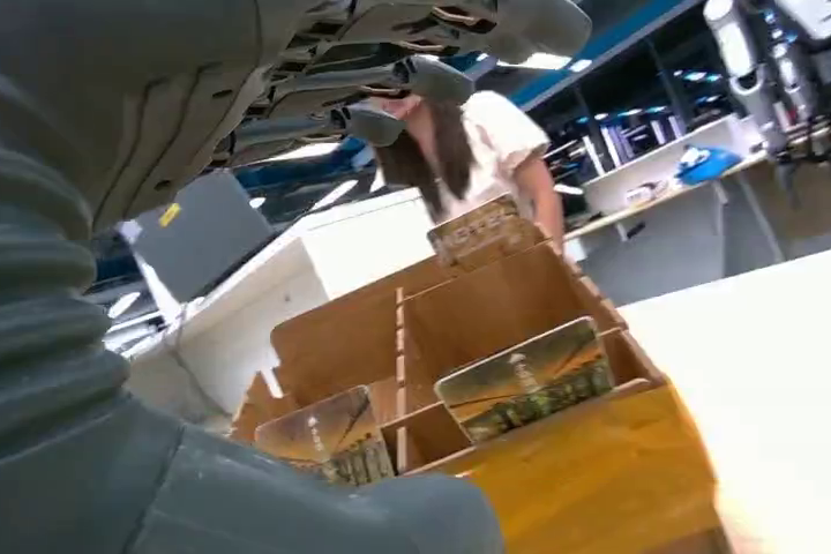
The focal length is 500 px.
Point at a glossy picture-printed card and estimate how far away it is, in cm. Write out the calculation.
Position in the image: (546, 374)
Opposite edges: (453, 414), (604, 351)
Span in pixels = √((604 − 453)² + (414 − 351)²) = 164 px
True span ≈ 5.3 cm
Distance = focal length × true span ÷ span in pixels = 500 × 5.3 ÷ 164 = 16.2 cm
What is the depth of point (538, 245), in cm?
28.5
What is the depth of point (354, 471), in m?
0.201
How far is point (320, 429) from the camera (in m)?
0.209
